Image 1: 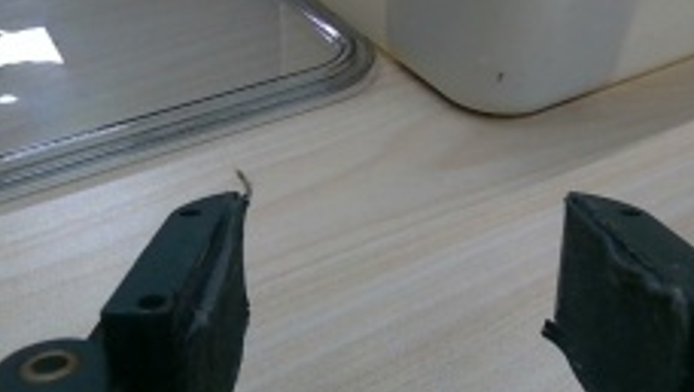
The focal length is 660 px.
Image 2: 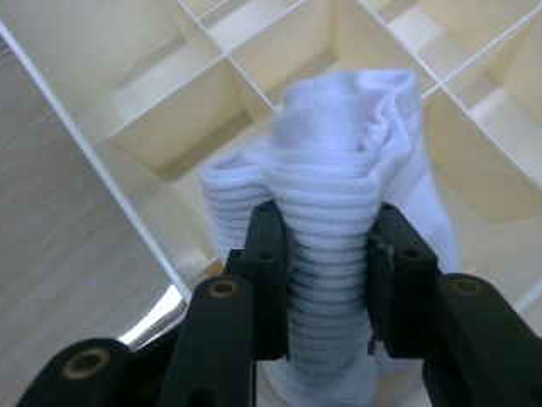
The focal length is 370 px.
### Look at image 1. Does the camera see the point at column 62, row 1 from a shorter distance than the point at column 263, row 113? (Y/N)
N.

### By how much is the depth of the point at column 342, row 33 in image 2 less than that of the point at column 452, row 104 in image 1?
6.3 centimeters.

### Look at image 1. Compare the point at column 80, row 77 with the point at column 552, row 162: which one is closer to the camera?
The point at column 552, row 162.

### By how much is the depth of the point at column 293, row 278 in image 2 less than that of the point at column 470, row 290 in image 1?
7.7 centimeters.

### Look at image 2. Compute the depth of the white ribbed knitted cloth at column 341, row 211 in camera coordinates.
Around 8.5 centimeters.

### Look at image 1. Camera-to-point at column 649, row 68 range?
Around 24.4 centimeters.

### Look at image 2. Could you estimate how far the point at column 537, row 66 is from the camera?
Around 15.8 centimeters.

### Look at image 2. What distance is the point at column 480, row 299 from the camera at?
Around 6.2 centimeters.

